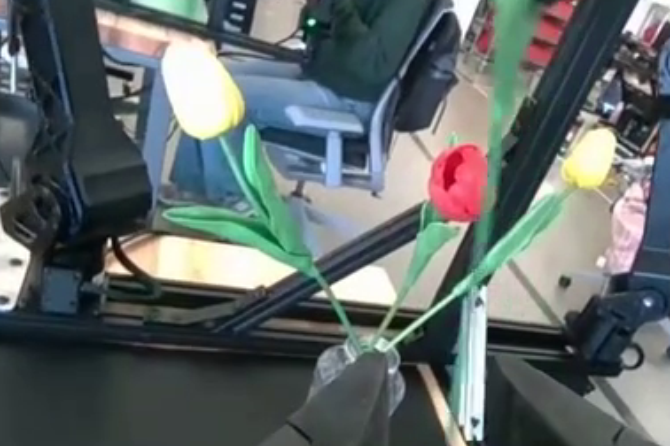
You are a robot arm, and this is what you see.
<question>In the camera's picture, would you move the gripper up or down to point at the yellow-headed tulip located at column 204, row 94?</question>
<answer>up</answer>
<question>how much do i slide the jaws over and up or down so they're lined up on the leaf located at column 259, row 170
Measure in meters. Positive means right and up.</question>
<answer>(-0.08, 0.01)</answer>
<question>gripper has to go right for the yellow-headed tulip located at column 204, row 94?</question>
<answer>no</answer>
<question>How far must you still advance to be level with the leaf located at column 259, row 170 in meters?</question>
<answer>0.21</answer>
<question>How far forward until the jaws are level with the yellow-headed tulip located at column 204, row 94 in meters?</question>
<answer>0.20</answer>
